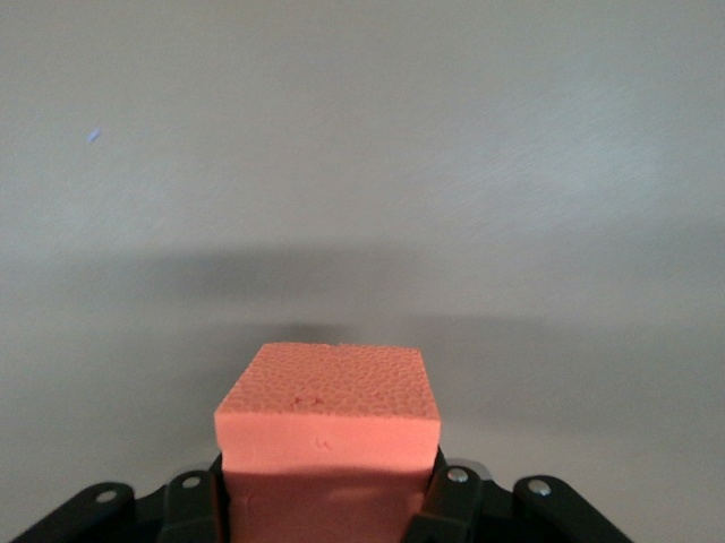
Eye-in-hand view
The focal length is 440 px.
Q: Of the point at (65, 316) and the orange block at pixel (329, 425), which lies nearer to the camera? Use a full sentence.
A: Comparing the point at (65, 316) with the orange block at pixel (329, 425), the nearer to the camera is the orange block at pixel (329, 425).
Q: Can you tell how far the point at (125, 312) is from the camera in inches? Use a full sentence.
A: The distance from the camera to the point at (125, 312) is 10.8 inches.
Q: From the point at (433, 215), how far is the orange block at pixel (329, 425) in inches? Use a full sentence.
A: Going straight from the point at (433, 215) to the orange block at pixel (329, 425) covers 6.5 inches.
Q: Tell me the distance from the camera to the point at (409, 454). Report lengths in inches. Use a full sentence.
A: The range from the camera to the point at (409, 454) is 4.5 inches.
